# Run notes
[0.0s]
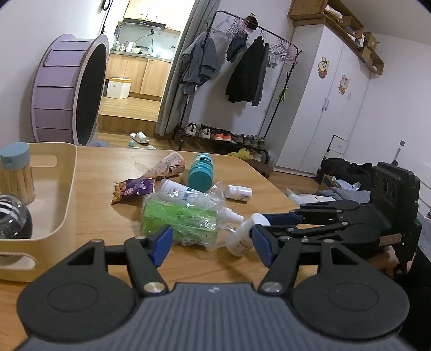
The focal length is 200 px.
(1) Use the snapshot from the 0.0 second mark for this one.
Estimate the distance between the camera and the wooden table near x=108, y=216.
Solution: Approximately 23.8 centimetres.
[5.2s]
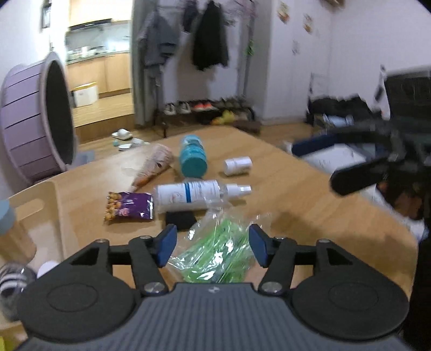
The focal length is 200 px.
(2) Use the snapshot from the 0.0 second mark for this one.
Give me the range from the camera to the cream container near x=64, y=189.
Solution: It's 24.2 centimetres away.
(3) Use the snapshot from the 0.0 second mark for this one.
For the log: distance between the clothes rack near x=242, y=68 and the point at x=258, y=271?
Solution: Close to 177.7 centimetres.
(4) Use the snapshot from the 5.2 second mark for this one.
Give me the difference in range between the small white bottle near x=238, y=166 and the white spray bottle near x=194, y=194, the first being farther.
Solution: The small white bottle near x=238, y=166 sits 8.7 centimetres further back.
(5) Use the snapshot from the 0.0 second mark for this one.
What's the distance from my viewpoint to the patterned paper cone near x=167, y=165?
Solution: Looks like 35.7 centimetres.
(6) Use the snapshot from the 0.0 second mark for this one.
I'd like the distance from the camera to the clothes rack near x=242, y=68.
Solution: Around 159.0 centimetres.
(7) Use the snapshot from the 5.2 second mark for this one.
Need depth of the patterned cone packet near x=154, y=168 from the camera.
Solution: Maybe 32.0 centimetres.
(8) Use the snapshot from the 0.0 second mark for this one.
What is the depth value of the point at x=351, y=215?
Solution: Its depth is about 19.8 centimetres.
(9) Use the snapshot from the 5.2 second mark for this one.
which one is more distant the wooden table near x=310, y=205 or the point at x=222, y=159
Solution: The point at x=222, y=159 is the farther one.
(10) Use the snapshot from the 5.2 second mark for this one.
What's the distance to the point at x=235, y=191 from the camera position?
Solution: 26.6 centimetres, roughly.
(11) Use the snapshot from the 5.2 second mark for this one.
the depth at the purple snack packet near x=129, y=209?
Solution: Approximately 24.8 centimetres.
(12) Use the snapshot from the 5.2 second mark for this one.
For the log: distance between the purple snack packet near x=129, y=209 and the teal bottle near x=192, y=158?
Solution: I'd say 12.5 centimetres.
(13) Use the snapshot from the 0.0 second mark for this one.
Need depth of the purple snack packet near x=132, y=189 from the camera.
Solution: Maybe 27.9 centimetres.
